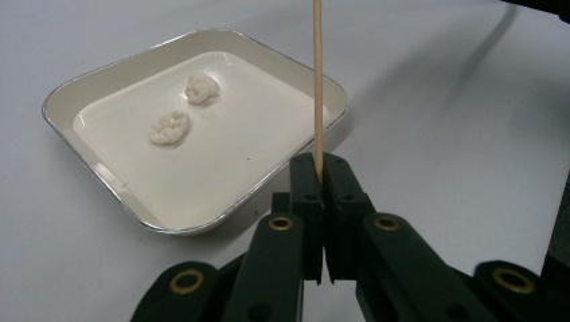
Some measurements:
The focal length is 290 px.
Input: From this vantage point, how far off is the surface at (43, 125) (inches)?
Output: 7.4 in
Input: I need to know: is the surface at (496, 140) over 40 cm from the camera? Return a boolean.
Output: false
